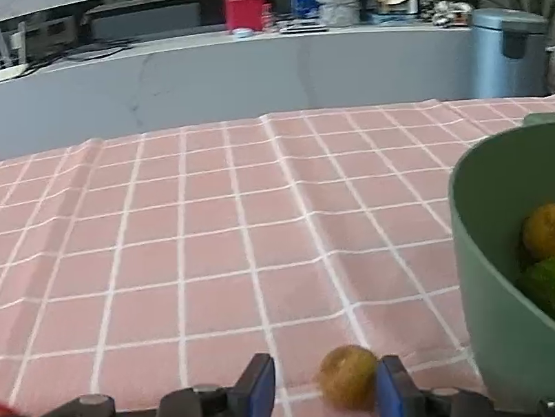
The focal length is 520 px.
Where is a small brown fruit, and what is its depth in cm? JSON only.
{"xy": [349, 376], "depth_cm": 17.4}
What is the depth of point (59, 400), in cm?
18.6
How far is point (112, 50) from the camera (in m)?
1.507
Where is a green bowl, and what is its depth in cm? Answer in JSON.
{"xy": [503, 318], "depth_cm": 12.3}
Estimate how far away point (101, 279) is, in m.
0.260
